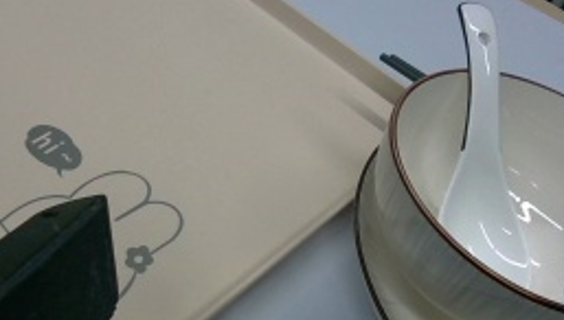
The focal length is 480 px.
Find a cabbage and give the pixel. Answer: The camera can't see the cabbage from here.
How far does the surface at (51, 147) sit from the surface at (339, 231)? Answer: They're about 0.140 m apart.
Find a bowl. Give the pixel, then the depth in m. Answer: (418, 240), 0.155 m
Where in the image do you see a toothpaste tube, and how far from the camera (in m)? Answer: I can't answer that: there isn't a toothpaste tube in the photo.
